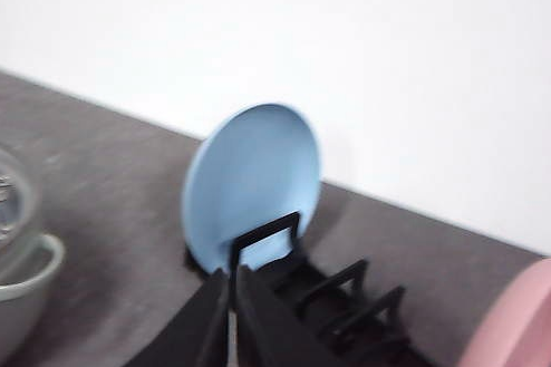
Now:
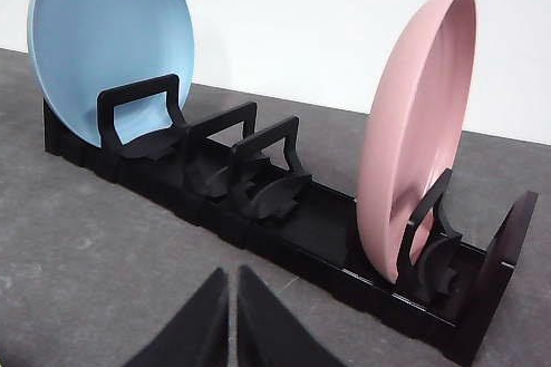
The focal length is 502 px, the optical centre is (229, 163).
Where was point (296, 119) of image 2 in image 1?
[400, 290]
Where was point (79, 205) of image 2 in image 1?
hidden
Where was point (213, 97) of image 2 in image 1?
[335, 202]
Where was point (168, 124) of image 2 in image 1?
[287, 251]
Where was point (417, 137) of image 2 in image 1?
[514, 351]
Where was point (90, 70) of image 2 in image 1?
[226, 209]
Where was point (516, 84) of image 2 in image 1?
out of view
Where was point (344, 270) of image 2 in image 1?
out of view
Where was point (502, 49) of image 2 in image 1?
out of view
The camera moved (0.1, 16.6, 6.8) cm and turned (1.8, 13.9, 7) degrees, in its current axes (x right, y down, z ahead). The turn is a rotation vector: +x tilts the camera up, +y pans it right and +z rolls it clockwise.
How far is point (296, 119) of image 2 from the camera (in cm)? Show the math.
Same point in image 1: (400, 290)
Lens distortion: small
With the camera's turn undone = (400, 290) rotated by (-1.8, -13.9, -7) degrees = (287, 286)
Parallax in y = 286 − 119 = 167 px
Pixels from centre = 286 − 163 = 123 px
Depth = (focal length × move down − pixels from centre × move ahead) ÷ parallax = (502 × 16.6 − 123 × 6.8) ÷ 167 = (8333.2 − 836.4) ÷ 167 = 7496.8 ÷ 167 = 44.9 cm
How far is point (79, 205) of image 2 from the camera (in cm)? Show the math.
Same point in image 1: hidden, so can't triangulate
Depth ≈ 41.8 cm
